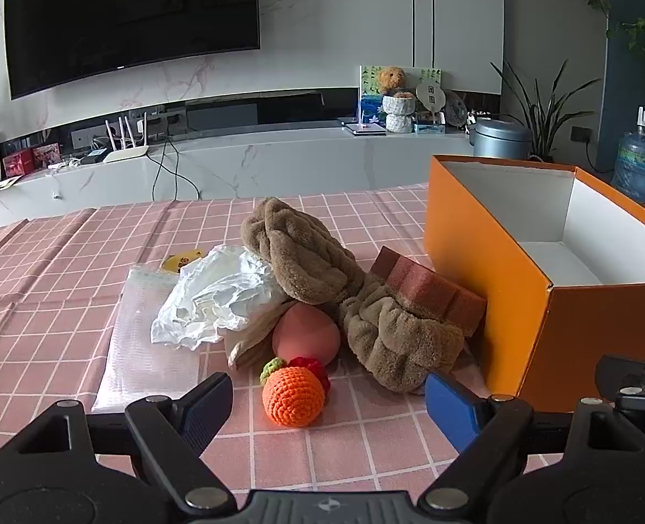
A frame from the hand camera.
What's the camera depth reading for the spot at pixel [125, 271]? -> 19.4 in
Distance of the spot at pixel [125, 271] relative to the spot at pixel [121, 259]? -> 1.5 in
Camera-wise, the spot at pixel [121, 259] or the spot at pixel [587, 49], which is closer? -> the spot at pixel [121, 259]
